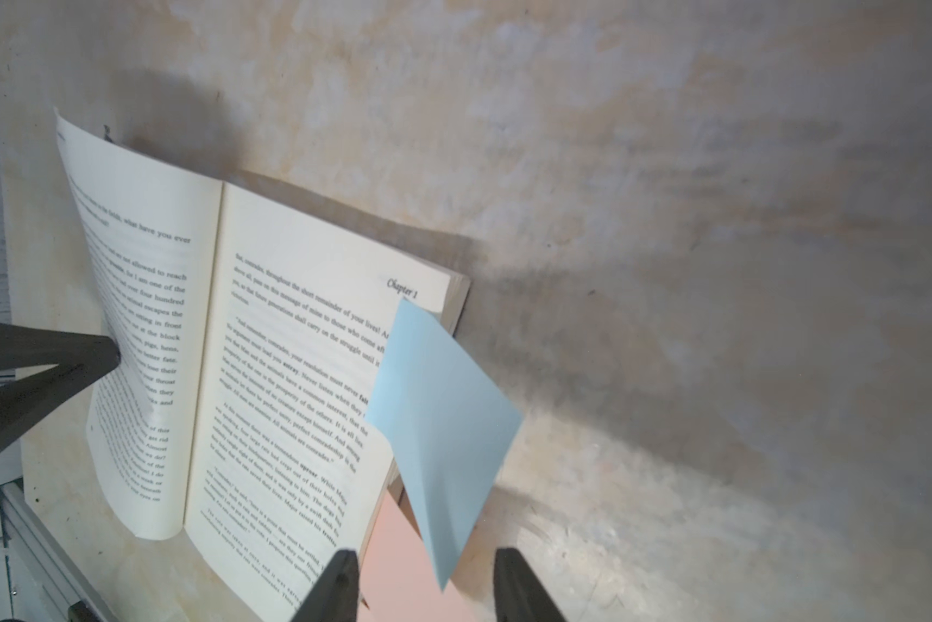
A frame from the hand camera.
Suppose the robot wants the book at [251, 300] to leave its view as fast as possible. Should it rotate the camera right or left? right
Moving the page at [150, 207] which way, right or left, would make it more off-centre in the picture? left
